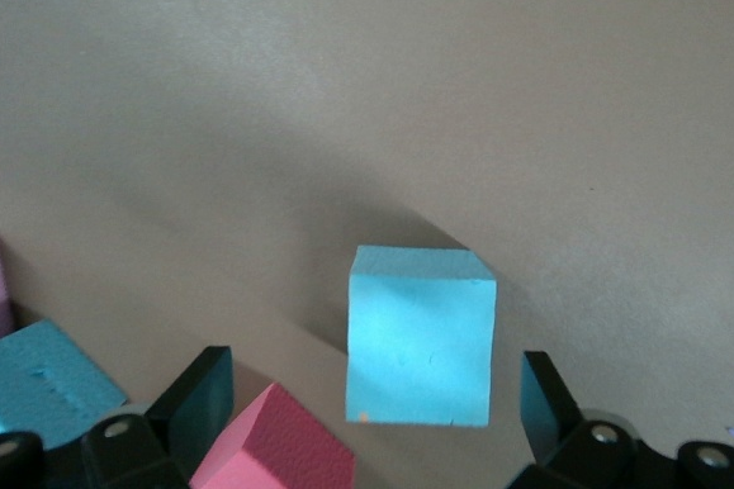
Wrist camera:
(1) If this photo were printed on thin paper and held up to a light, would the pink block seen at [275, 445] look to the right or left of the light blue block seen at [420, 302] when seen from the front?
A) right B) left
Solution: B
(2) Moving the center of a region of interest from the light blue block seen at [420, 302] over to the pink block seen at [275, 445], is the horizontal move to the left or right?
A) right B) left
Solution: B
